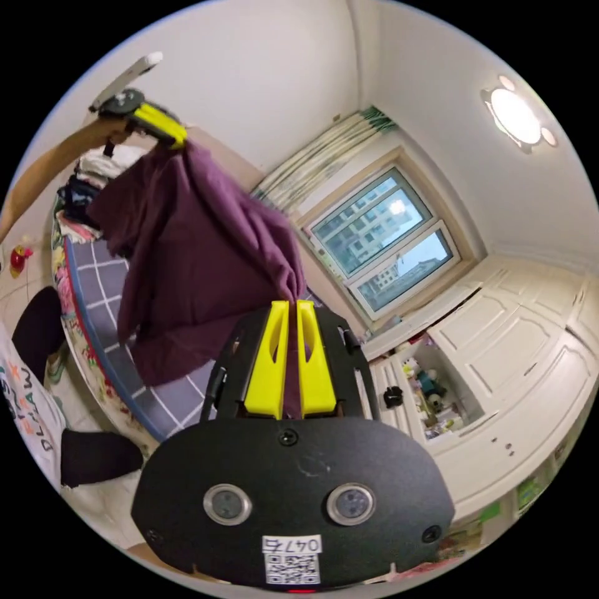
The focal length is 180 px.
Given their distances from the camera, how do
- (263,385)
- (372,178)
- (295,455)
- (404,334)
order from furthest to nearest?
(372,178) > (404,334) > (263,385) > (295,455)

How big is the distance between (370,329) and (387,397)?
1.191m

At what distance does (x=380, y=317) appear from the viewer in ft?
7.385

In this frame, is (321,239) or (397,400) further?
(321,239)

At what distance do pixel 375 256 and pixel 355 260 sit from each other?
0.909ft

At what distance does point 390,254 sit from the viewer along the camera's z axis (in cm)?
203.1

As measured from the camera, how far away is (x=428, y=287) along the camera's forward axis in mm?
1962

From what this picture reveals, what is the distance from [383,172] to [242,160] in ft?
5.733

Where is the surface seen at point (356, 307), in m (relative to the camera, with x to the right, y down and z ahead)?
(0.748, 0.042, 2.146)

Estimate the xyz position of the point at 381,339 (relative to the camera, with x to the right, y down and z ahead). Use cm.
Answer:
(93.7, 38.4, 180.8)

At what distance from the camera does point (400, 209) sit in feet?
6.228

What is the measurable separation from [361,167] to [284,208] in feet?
3.521

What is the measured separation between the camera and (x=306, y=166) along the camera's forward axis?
161.3 centimetres

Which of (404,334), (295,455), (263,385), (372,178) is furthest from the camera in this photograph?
(372,178)

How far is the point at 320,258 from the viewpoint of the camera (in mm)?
2082

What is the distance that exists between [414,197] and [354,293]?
1.562 meters

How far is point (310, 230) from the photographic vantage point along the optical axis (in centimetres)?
217.7

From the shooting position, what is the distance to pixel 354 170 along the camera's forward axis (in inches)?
66.35

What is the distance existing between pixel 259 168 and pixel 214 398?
2266 mm

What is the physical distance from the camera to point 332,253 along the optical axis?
2.329 m

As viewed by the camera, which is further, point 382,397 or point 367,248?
point 367,248

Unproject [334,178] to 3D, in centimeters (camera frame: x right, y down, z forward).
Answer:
(44.9, -150.2, 177.5)
